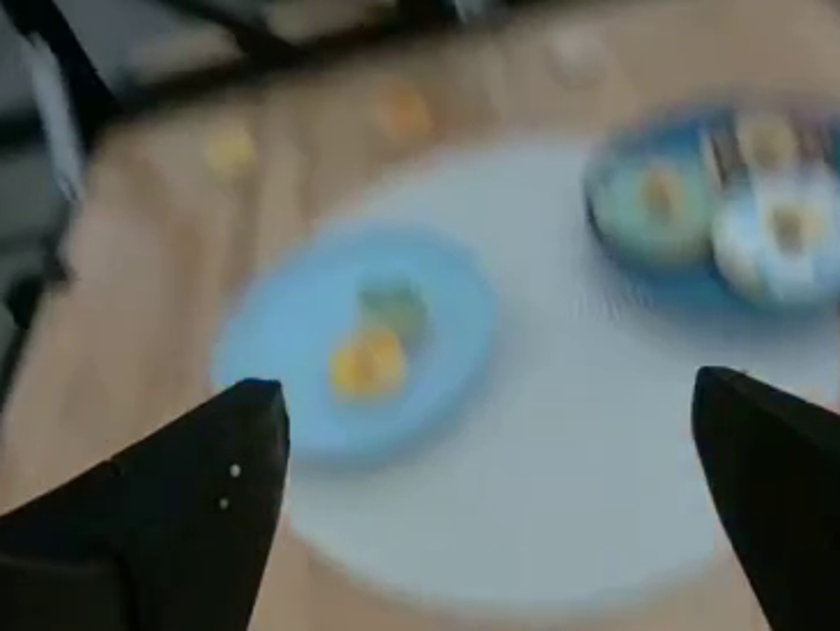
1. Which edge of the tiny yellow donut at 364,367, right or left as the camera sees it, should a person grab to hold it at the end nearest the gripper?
right
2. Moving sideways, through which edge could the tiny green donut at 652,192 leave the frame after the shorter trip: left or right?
right
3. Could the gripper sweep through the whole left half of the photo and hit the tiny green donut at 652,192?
no
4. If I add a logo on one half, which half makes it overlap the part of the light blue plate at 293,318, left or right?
left
